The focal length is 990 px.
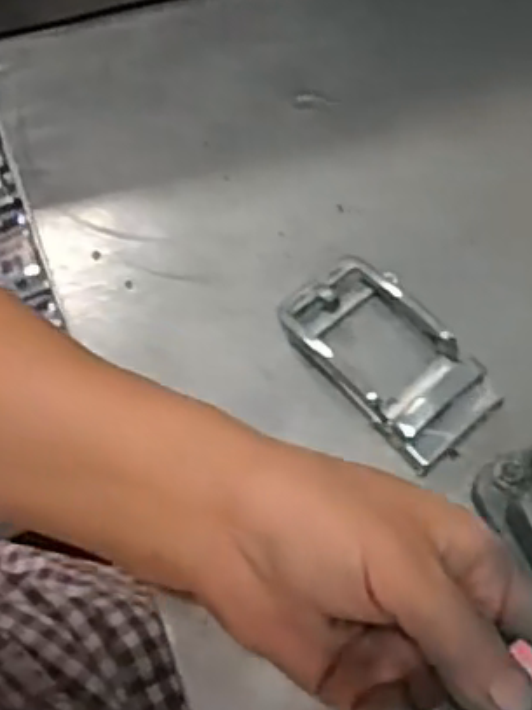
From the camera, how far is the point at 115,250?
39.1 centimetres

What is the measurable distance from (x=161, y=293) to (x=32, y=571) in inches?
8.97

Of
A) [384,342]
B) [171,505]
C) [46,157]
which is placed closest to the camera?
[171,505]

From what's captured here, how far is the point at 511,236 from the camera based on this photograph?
0.381m

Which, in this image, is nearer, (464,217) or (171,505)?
(171,505)

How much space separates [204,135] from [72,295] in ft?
0.283

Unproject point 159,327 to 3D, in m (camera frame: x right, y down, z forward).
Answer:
(-0.038, -0.010, 0.376)

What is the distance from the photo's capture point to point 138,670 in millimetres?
520

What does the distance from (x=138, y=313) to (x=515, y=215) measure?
5.94 inches

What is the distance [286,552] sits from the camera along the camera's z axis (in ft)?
0.887

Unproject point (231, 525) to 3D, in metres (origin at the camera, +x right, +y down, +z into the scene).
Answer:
(-0.009, 0.047, 0.277)

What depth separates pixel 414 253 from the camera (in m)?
0.381

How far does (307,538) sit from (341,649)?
1.65 inches

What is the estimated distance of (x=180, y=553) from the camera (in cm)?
28.7

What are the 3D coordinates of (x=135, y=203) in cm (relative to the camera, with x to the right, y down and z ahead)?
(-5.0, -6.0, 40.1)

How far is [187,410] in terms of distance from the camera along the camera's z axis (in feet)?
1.016

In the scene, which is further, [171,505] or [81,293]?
[81,293]

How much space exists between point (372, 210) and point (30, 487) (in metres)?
0.166

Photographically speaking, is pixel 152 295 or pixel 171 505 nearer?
pixel 171 505

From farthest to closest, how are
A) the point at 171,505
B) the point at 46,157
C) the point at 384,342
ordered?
the point at 46,157
the point at 384,342
the point at 171,505

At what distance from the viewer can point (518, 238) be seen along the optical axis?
380 mm

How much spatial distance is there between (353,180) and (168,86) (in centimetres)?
9.2

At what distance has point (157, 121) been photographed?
419 mm
